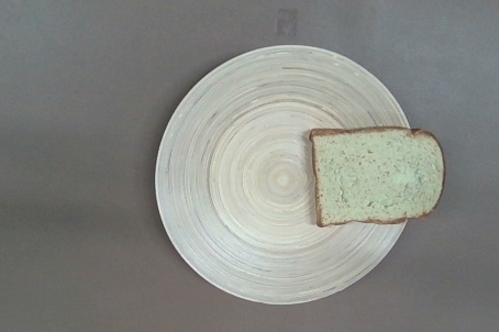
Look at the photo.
The segment joining the plate at 235,181 and the bread at 379,175 has a length of 6.5 inches.
Side to side, the width of the bread at 379,175 is about 5.5 inches.
